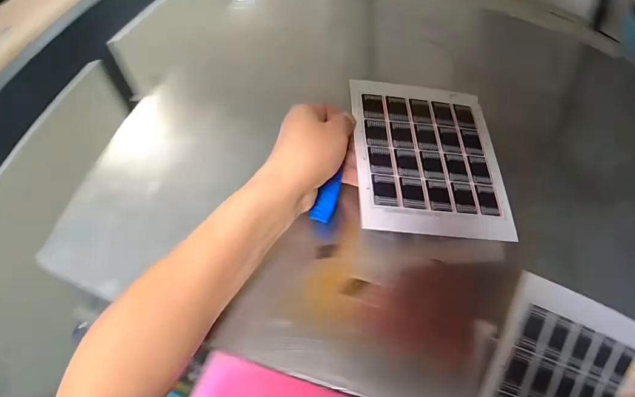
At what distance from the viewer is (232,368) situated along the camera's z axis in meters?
0.265

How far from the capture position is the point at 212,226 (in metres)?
0.252

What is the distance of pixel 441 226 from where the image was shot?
30.7 centimetres

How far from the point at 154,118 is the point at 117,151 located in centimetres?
8.7

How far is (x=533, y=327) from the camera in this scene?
0.235 meters

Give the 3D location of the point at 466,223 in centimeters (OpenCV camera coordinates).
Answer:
(13.2, 1.8, 31.1)

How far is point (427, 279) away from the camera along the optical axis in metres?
0.308

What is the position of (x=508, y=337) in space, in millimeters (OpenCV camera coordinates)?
(147, 96, 237)

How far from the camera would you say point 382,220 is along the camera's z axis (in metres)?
0.300

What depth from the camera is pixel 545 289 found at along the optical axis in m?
0.241

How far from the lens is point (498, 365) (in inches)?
9.14

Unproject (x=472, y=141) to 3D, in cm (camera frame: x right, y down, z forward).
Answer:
(16.5, -6.3, 36.8)

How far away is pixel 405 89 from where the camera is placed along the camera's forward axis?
1.290 feet
